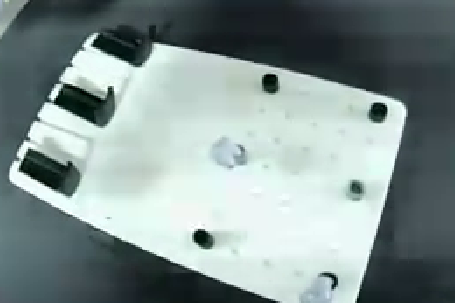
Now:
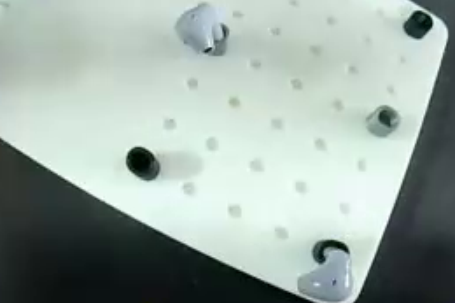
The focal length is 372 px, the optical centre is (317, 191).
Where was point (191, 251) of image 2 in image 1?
[238, 291]
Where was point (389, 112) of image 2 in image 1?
[358, 184]
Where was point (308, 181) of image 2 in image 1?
[308, 236]
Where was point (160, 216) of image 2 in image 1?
[216, 270]
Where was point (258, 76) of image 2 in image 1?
[268, 174]
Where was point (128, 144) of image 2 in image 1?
[193, 228]
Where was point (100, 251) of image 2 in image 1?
[179, 296]
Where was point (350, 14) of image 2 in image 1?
[328, 116]
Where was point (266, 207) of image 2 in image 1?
[283, 258]
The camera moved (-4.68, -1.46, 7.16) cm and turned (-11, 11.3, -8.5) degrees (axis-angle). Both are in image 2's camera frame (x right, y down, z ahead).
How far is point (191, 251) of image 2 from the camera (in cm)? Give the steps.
Match in image 1: (238, 291)
Lens distortion: too large to triangulate
Estimated depth ≈ 14.0 cm
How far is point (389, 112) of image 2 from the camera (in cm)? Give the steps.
Match in image 1: (358, 184)
Lens distortion: small
Without the rotation = (358, 184) rotated by (11, -11.3, 8.5) degrees = (291, 112)
Parallax in x = 291 − 389 = -98 px
Pixels from centre = 291 − 317 = -26 px
Depth = (focal length × move right − pixels from centre × move ahead) / parallax = (372 × (-4.68) − (-26) × 7.16) / (-98) = (-1740.96 − (-186.16)) / (-98) = -1554.8 / (-98) = 15.9 cm
